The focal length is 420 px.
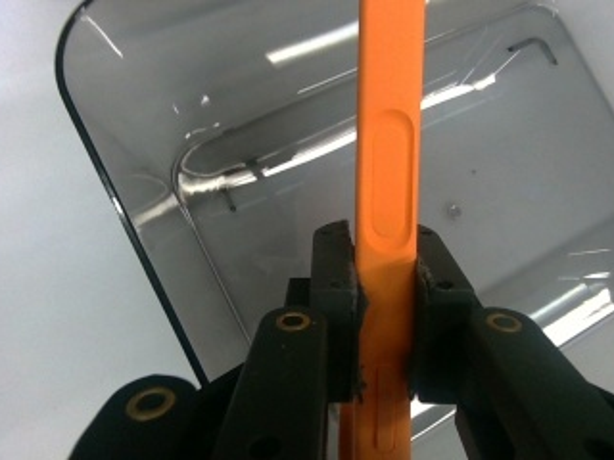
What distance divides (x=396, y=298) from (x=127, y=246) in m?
0.141

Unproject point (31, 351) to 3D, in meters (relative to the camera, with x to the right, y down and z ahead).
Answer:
(-0.113, 0.050, 0.179)

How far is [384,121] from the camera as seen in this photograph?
0.265 feet

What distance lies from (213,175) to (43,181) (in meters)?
0.072

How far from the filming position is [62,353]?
0.180 meters

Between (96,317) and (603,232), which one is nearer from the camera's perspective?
(96,317)

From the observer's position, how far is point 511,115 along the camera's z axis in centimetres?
20.9

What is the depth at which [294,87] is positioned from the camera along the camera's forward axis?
201 millimetres

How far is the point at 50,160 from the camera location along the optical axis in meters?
0.190

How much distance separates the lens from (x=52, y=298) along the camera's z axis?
0.183m

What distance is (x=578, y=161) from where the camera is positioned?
0.683 feet

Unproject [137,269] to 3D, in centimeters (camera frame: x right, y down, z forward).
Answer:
(-7.3, 1.7, 18.6)

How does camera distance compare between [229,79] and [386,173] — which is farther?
[229,79]

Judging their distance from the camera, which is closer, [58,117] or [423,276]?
[423,276]

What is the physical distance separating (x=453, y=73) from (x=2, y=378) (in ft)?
0.807

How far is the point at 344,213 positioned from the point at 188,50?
106mm

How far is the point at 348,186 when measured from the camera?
0.647ft

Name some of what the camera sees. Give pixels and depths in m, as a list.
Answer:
- orange plate [390,144]: 0.081 m
